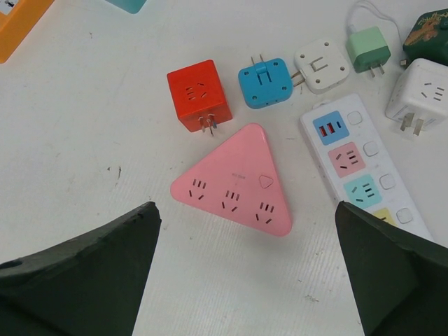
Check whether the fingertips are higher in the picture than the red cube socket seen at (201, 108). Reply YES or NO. NO
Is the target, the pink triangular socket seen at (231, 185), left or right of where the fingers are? left
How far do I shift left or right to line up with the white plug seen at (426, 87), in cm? right 19.5
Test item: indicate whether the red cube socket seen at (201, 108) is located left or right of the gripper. left
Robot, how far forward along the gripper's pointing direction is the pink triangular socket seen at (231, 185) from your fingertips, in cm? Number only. 12.8
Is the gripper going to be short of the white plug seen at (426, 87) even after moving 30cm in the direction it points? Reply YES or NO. NO
